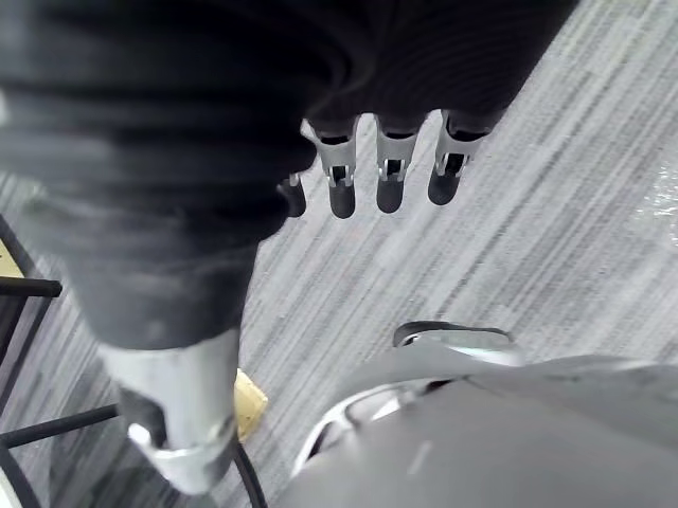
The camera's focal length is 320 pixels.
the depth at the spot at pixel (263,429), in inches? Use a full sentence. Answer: The spot at pixel (263,429) sits 25.7in from the camera.
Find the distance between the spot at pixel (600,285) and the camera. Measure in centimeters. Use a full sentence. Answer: From the viewpoint of this photo, the spot at pixel (600,285) is 47.5cm away.
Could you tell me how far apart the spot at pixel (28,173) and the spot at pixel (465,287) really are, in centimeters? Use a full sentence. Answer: The direct distance between the spot at pixel (28,173) and the spot at pixel (465,287) works out to 57.0cm.
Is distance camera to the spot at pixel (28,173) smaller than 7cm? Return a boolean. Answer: true
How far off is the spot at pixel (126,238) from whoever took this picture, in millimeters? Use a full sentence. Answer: The estimated depth of the spot at pixel (126,238) from the camera is 50mm.
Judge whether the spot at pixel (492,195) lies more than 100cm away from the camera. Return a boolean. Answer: false
